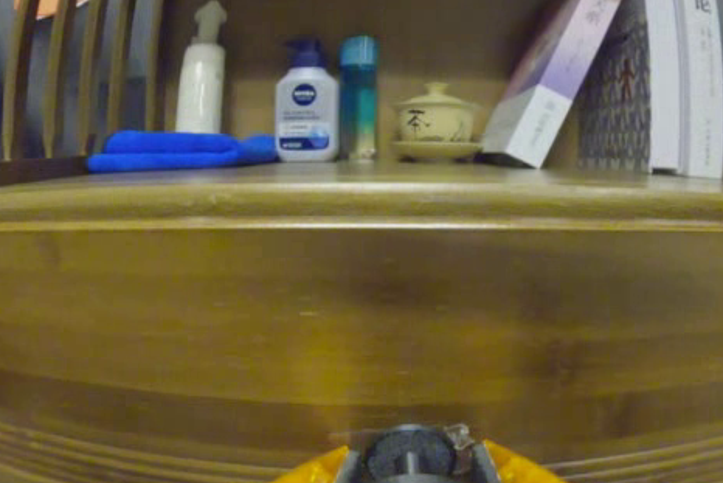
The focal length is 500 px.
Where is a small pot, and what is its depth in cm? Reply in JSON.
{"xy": [435, 118], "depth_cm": 43.8}
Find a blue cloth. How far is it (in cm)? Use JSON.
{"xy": [138, 162], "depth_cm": 34.3}
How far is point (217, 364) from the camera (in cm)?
14.2
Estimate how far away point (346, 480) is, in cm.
12.1
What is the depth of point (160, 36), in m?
0.453
